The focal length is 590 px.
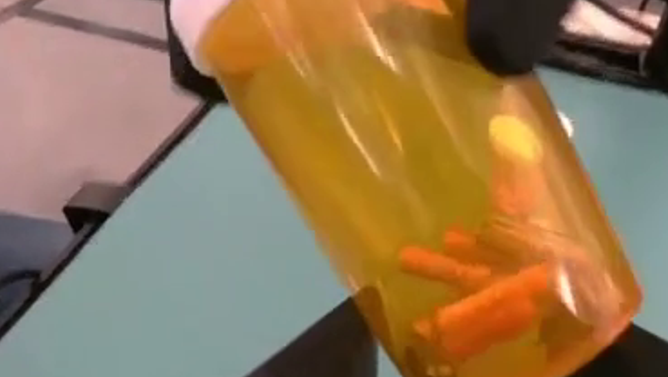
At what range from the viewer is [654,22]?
53.9 cm

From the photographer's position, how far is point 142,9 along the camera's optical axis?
2.37m

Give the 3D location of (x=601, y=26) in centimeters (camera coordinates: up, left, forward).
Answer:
(16.1, -26.6, 55.8)

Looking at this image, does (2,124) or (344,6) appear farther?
(2,124)

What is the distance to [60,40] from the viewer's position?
2.21 meters

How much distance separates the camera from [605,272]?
0.07 metres

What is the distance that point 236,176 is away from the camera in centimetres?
42.3

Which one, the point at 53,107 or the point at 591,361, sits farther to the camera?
the point at 53,107

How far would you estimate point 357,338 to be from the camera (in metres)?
0.08

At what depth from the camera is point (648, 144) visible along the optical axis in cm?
44.1

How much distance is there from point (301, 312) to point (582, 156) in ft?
0.81

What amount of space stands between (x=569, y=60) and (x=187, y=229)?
1.169ft

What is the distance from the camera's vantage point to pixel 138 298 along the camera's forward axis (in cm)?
34.9

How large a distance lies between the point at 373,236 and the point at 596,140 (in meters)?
0.42

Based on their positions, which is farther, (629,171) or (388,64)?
(629,171)

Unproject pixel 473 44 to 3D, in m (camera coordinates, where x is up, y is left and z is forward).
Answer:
(0.017, -0.017, 0.069)

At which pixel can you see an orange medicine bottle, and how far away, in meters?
(420, 154), 0.073 meters

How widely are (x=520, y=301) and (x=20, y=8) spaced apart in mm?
2692
